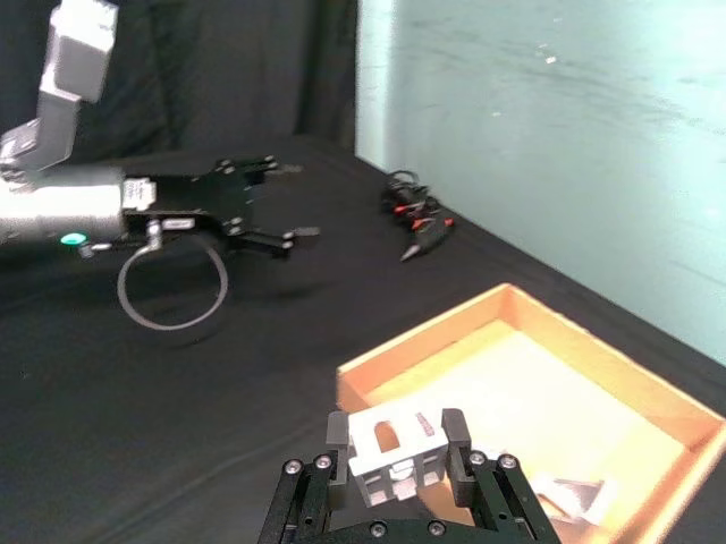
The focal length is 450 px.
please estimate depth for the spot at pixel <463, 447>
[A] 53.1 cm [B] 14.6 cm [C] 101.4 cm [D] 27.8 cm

B

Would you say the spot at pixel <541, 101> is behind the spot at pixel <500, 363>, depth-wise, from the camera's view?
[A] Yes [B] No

A

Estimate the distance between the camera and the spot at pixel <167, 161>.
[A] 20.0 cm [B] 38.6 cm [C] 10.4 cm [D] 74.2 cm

D

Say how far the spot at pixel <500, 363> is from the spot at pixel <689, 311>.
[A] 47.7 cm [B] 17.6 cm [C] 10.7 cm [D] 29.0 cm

A

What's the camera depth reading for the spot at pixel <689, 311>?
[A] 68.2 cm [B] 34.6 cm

A

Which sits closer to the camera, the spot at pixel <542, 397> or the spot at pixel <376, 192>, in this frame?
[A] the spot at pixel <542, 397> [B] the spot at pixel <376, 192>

A

